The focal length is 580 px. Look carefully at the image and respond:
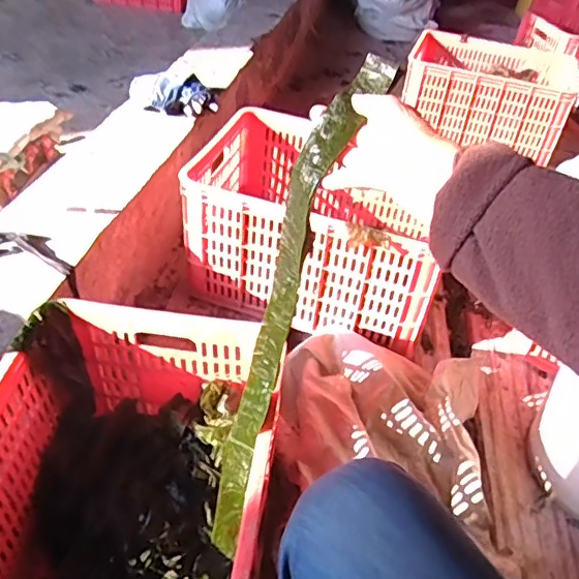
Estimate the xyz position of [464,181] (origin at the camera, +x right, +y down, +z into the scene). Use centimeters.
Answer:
(11.9, -7.3, 39.1)

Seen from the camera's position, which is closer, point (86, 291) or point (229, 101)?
point (86, 291)

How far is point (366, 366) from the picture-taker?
0.954m

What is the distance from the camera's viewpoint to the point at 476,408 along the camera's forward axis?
1030 millimetres

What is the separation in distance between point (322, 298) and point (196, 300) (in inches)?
10.58

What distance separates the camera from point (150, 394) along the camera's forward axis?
0.869m

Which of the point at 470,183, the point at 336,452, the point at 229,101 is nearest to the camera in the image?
the point at 470,183

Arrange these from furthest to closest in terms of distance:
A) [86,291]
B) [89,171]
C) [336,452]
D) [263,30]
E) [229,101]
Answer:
[263,30] → [229,101] → [89,171] → [86,291] → [336,452]

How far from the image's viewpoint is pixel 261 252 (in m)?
1.060

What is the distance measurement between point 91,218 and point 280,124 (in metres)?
0.456

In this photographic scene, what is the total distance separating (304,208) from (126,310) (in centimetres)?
35.1

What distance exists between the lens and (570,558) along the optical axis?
32.94 inches

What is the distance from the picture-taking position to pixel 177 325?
2.565 feet

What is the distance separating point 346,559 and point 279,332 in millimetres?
259

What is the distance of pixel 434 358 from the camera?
1.113 metres

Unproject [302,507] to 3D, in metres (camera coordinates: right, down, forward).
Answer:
(0.010, 0.169, 0.448)

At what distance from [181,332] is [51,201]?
731mm

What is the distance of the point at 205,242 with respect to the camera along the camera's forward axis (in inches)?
42.81

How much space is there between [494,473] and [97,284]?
2.481 feet

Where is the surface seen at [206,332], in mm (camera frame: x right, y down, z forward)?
(-113, 58, 783)

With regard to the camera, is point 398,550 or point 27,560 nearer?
point 398,550

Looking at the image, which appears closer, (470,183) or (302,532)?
(470,183)

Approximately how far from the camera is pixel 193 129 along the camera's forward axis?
1.420 meters
